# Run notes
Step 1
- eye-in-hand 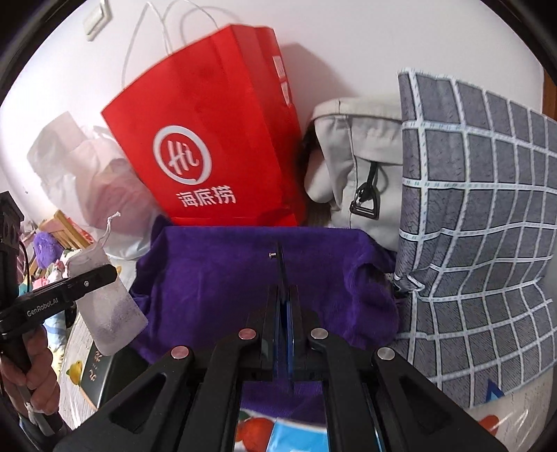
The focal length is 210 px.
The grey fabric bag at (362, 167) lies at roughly 7.9 inches from the camera.
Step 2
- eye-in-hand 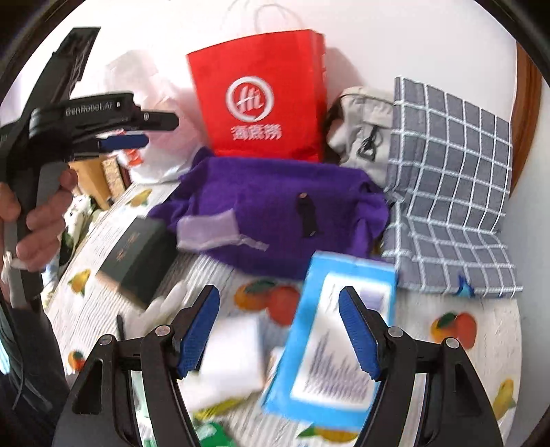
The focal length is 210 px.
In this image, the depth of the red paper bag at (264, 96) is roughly 11.7 inches.
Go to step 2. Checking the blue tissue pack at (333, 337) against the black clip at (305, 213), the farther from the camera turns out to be the black clip.
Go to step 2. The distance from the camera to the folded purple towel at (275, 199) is 14.0 inches.
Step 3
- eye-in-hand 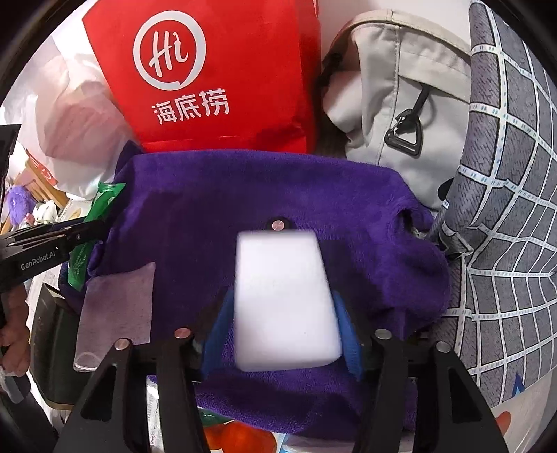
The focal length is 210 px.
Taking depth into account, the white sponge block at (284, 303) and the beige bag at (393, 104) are 6.8 inches apart.
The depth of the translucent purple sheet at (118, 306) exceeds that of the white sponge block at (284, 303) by 0.8 inches.
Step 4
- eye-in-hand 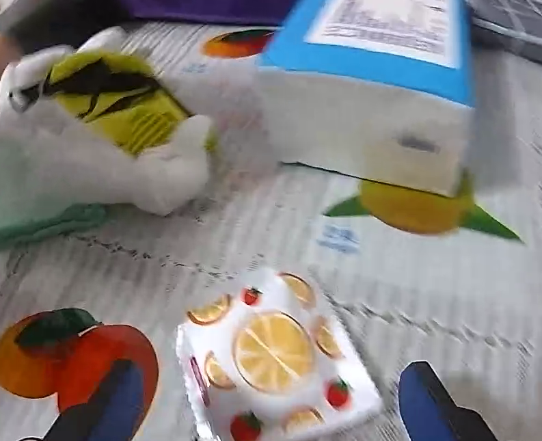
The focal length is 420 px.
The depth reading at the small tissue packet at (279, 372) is 5.5 inches.
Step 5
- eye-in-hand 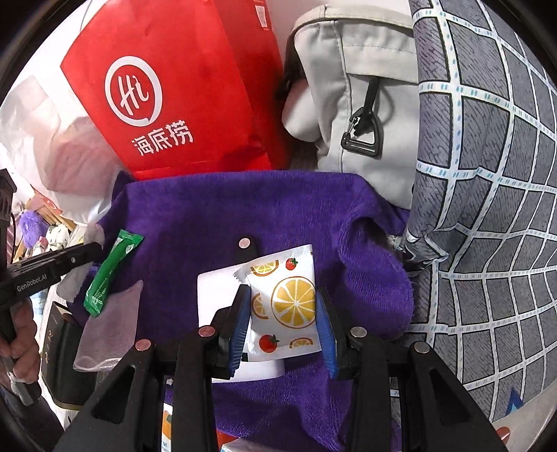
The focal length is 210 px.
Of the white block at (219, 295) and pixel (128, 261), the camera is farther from pixel (128, 261).
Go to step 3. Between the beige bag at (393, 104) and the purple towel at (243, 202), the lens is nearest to the beige bag.
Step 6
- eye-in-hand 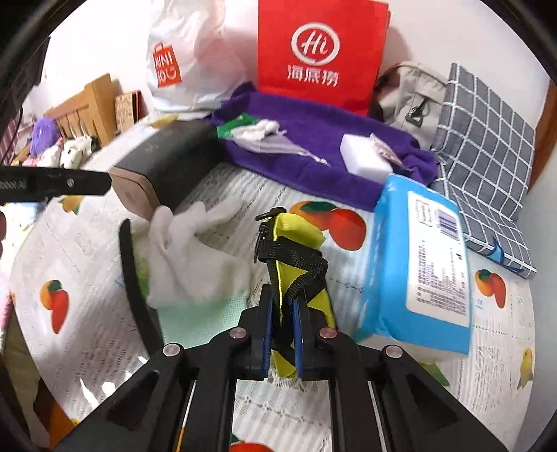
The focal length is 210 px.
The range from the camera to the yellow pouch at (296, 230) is 5.7 inches.
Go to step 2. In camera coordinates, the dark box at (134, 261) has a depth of 8.8 inches.
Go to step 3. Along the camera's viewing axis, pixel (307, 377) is 4.8 inches out.
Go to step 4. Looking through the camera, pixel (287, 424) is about 5.0 inches away.
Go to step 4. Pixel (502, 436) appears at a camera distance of 4.5 inches.
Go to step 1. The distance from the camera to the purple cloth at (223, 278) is 11.2 inches.
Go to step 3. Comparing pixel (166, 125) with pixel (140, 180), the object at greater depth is pixel (140, 180).
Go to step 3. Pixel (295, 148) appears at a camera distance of 7.5 inches.
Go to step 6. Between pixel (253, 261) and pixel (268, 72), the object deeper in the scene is pixel (268, 72).
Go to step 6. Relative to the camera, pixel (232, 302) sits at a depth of 6.1 inches.
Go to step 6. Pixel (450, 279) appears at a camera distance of 4.7 inches.
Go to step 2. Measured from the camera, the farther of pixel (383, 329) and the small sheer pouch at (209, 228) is the small sheer pouch at (209, 228).
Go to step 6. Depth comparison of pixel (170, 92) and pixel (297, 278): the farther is pixel (170, 92).
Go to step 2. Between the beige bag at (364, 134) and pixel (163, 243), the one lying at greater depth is the beige bag at (364, 134).
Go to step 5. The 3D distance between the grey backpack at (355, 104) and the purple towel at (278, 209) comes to 4.5 inches.
